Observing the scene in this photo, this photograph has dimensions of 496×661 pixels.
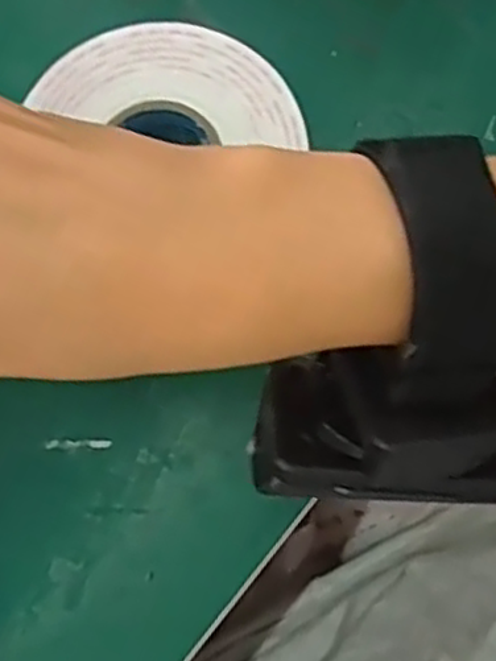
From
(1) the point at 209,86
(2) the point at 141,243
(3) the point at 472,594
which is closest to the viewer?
(2) the point at 141,243

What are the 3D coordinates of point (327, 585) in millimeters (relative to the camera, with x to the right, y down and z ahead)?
(40, 126, 443)

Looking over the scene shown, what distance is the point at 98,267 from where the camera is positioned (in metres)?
0.168

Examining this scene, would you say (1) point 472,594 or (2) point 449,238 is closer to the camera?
(2) point 449,238

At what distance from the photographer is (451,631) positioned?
1.260 feet

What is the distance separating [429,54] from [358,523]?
0.256 metres

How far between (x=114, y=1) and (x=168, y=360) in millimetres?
189

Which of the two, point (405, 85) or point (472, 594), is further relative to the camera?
point (472, 594)

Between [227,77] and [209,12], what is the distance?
0.113 feet

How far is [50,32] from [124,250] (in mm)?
182

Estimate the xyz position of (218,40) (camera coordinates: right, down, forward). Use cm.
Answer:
(-1.0, -9.7, 28.6)

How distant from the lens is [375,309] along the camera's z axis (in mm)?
175

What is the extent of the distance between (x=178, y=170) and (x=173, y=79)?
121mm

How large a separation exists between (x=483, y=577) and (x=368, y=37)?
0.802 feet

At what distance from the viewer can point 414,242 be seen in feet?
0.564

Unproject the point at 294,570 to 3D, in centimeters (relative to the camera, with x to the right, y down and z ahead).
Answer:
(2.5, 12.3, 46.0)

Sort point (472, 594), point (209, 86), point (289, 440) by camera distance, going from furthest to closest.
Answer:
1. point (472, 594)
2. point (209, 86)
3. point (289, 440)

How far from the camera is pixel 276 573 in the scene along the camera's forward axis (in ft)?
1.504

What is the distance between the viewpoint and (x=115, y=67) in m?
0.287

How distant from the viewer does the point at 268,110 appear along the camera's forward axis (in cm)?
28.2

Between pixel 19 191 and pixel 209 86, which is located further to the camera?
pixel 209 86

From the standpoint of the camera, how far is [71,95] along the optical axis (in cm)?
28.8

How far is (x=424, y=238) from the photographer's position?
0.171m
